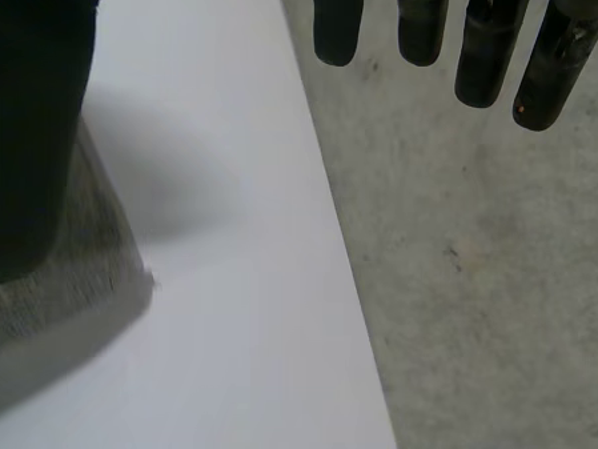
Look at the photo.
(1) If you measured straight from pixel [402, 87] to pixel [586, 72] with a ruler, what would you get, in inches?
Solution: 7
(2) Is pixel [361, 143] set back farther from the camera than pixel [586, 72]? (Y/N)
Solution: Y
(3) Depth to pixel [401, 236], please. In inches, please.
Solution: 22
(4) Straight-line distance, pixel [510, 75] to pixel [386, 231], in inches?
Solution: 8
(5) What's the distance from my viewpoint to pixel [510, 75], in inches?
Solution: 19
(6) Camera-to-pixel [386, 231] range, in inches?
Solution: 22
